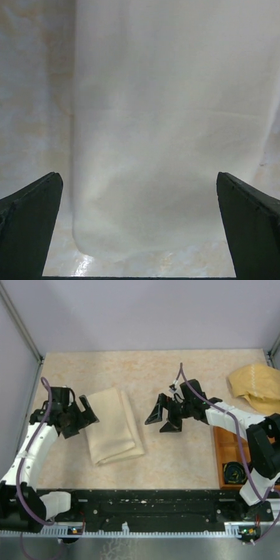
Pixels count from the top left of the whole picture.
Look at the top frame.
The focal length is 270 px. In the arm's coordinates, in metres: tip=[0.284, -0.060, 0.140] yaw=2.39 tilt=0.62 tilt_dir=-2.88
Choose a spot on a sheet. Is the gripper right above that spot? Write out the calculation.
Sheet: pixel (176, 117)
Spot straight below the gripper: (91, 119)
Offset right in the picture ≈ 0.087 m
Offset up in the picture ≈ -0.004 m
Picture right, in the arm's axes = (cos(yaw), sin(yaw)) = (cos(2.39), sin(2.39)) = (-0.731, 0.683)
Picture up, in the arm's axes = (-sin(yaw), cos(yaw)) = (-0.683, -0.731)
Move = offset right × picture right + offset up × picture up = 0.087 × (-0.731, 0.683) + (-0.004) × (-0.683, -0.731) = (-0.061, 0.062) m
Goal = tip + move = (0.284, -0.060) + (-0.061, 0.062) = (0.223, 0.002) m
Length of the move = √((-0.061)² + 0.062²) = 0.087 m
Lined up (within 0.02 m)? 0.087 ≥ 0.02, so no
